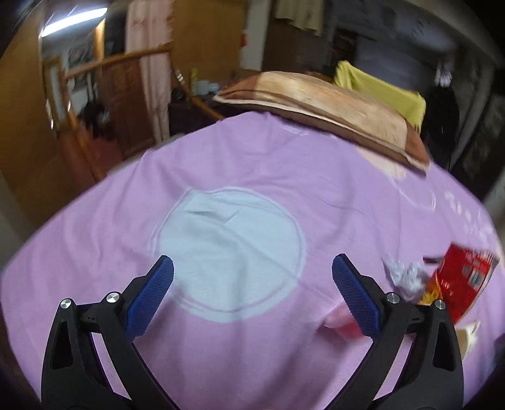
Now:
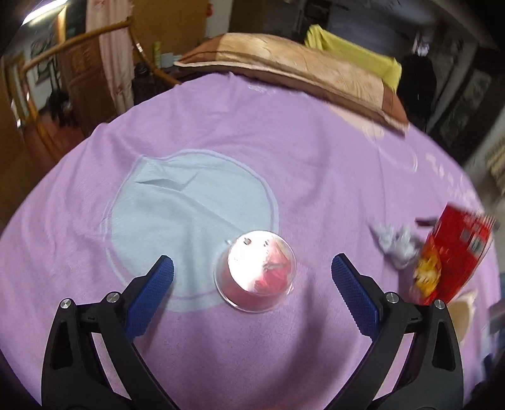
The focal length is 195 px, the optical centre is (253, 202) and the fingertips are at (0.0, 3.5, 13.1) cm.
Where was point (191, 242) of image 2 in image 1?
[231, 267]
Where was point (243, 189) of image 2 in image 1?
[277, 226]
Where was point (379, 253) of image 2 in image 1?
[390, 285]
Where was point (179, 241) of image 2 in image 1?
[221, 265]
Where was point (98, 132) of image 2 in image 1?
[147, 158]
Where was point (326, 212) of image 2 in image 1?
[346, 249]
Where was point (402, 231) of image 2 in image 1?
[411, 267]
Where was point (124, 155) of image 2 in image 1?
[172, 185]
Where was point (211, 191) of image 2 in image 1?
[250, 226]
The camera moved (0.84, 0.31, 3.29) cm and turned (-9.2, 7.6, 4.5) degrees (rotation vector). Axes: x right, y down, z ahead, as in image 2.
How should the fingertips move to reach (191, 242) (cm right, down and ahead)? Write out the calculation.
Same point in image 1: (231, 267)
Lens distortion: too large to triangulate
Estimated depth ≈ 14.0 cm
Right of the camera ≈ -4.7 cm
Down from the camera ≈ 3.0 cm
Offset = (right, down, depth) − fingertips = (-4.7, 3.0, 14.0) − (0.0, 3.5, 13.1) = (-4.7, -0.5, 0.9) cm
Between the fingers? maybe
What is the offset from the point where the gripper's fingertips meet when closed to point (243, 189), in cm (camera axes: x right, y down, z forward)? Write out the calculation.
Same point in image 1: (277, 226)
Lens distortion: small
Corrected for the turn = (277, 226) rotated by (9.2, -7.6, -4.5) degrees = (251, 194)
Shift in x = 251 − 243 = 8 px, too small to triangulate
Estimated depth ≈ 18.1 cm
Right of the camera = (x − centre x) × depth / focal length = (243 − 253) × 18.1 / 195 = -0.9 cm
Down from the camera = (y − centre y) × depth / focal length = (189 − 202) × 18.1 / 195 = -1.2 cm
Offset = (right, down, depth) − fingertips = (-0.9, -1.2, 18.1) − (0.0, 3.5, 13.1) = (-0.9, -4.7, 5.0) cm
Between the fingers? no
